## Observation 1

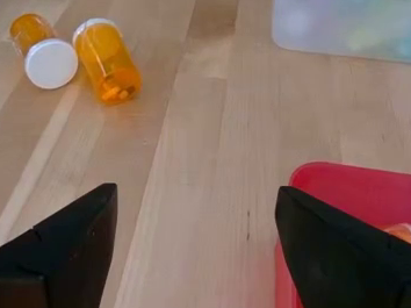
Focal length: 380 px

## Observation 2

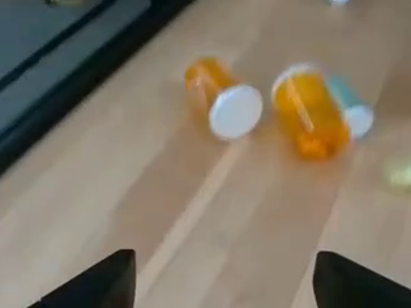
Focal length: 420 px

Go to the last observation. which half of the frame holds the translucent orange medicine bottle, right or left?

right

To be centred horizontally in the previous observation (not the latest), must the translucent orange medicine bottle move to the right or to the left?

right

